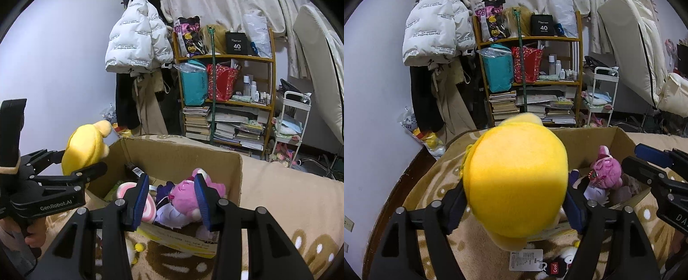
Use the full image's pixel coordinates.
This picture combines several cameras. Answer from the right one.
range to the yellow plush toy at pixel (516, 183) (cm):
8.0
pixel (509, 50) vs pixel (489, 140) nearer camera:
pixel (489, 140)
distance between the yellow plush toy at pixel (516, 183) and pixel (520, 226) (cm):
3.0
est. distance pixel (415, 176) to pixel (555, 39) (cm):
148.5
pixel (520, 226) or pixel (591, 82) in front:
pixel (520, 226)
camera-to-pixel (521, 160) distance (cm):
8.5
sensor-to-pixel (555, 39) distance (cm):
73.1
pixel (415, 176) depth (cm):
87.2
